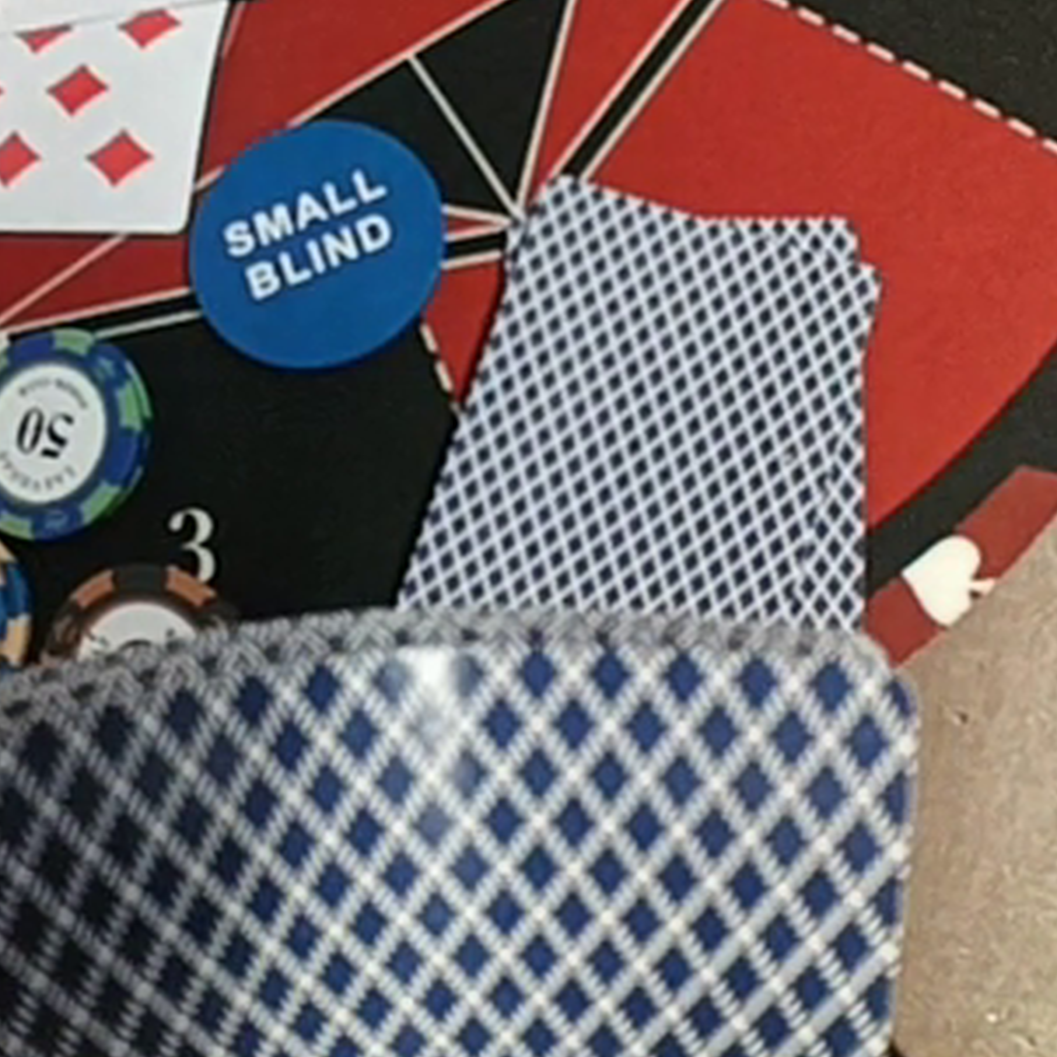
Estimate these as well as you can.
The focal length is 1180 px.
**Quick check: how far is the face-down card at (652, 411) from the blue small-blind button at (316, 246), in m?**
approx 0.07 m

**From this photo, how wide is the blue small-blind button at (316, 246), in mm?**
It's about 49 mm across.

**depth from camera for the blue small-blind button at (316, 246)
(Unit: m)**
0.21 m, roughly.

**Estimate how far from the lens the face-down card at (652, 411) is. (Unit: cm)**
Approximately 20 cm.

